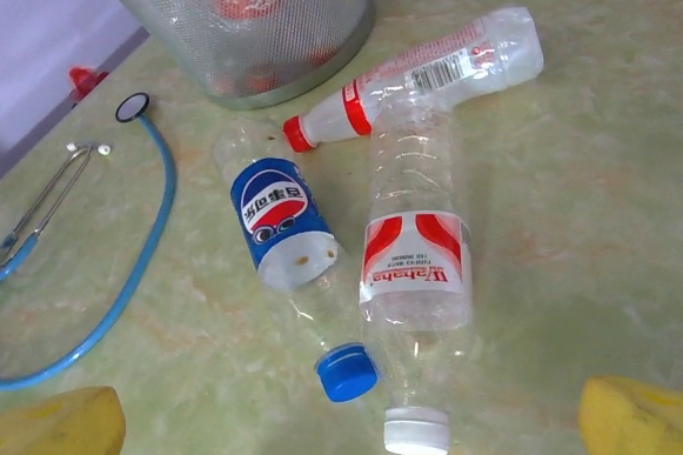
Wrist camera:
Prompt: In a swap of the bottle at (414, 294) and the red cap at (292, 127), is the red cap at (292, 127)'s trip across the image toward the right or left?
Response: Right.

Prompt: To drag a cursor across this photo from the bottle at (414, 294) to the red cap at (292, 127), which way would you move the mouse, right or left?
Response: Left.

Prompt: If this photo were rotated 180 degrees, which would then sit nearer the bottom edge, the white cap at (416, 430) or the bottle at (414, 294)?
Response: The bottle.

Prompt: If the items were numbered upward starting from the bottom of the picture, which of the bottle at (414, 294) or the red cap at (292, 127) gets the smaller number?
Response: The bottle.

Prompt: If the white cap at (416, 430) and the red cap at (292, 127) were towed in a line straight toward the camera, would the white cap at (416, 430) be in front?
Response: Yes.

